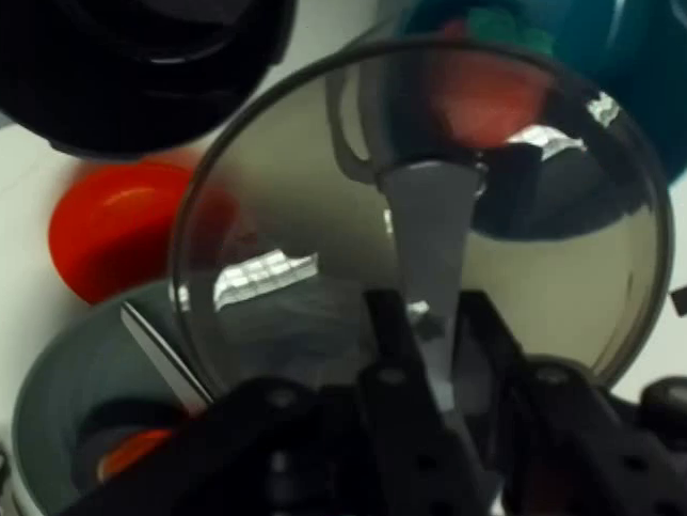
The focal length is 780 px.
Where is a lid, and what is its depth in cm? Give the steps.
Location: (418, 111)
Opposite edges: (181, 218), (669, 206)
Span in the image = sqrt((669 - 181)^2 + (218 - 206)^2) = 488 px
Physical span: about 10.8 cm
Depth = focal length * physical span / span in the image = 780 * 10.8 / 488 = 17.3 cm
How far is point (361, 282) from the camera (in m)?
0.179
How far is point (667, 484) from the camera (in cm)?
9.3
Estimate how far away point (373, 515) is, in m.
0.101
